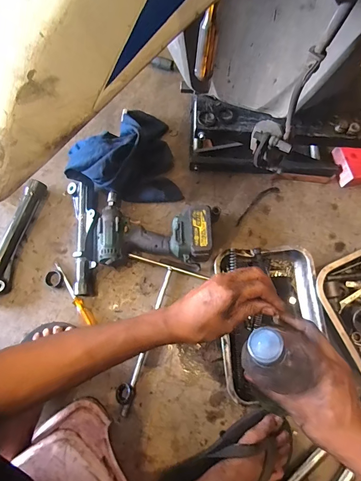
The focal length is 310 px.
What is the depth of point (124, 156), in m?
0.629
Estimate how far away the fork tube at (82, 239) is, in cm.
67.8
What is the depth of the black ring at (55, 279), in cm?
68.1
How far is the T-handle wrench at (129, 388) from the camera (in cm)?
64.1
